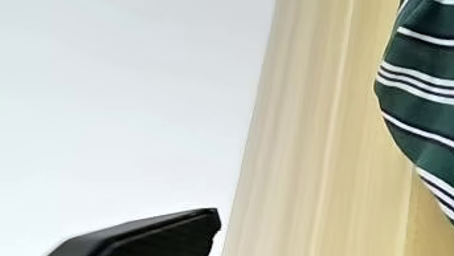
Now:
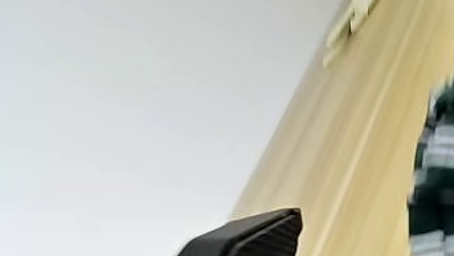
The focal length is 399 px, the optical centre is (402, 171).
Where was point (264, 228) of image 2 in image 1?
on the gripper
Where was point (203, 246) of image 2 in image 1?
on the gripper
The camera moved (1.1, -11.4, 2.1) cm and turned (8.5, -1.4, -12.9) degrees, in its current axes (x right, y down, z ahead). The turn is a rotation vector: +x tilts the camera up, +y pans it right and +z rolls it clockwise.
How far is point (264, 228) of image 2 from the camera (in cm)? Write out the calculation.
In image 1: it moves with the camera, so can't triangulate
Estimated depth ~ 8.1 cm
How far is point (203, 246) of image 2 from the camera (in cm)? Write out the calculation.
In image 1: it moves with the camera, so can't triangulate
Estimated depth ~ 7.0 cm
